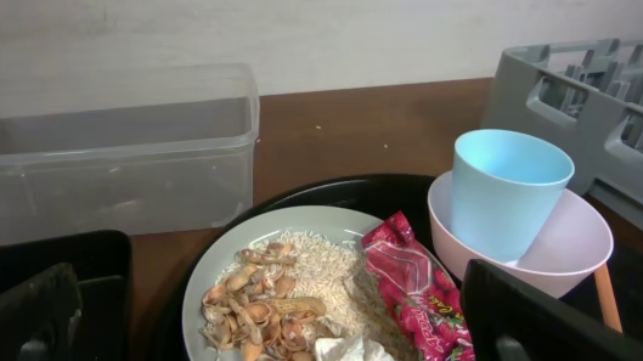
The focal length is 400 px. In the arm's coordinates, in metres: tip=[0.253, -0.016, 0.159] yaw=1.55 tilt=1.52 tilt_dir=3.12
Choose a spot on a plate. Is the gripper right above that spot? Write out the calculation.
Plate: pixel (233, 247)
Going straight down, the gripper lands: below the image
Gap right in the image ≈ -0.037 m
Gap up in the image ≈ 0.170 m
Image right, in the arm's axes = (cos(yaw), sin(yaw)) = (cos(1.55), sin(1.55)) = (0.021, 1.000)
Image up, in the arm's axes = (-sin(yaw), cos(yaw)) = (-1.000, 0.021)
Move = gap right · image right + gap up · image up = -0.037 · (0.021, 1.000) + 0.170 · (-1.000, 0.021) = (-0.171, -0.033) m
Target = tip + move = (0.253, -0.016) + (-0.171, -0.033) = (0.082, -0.049) m
Length of the move = √((-0.171)² + (-0.033)²) = 0.174 m
Lined up (within 0.02 m)? 0.174 ≥ 0.02, so no
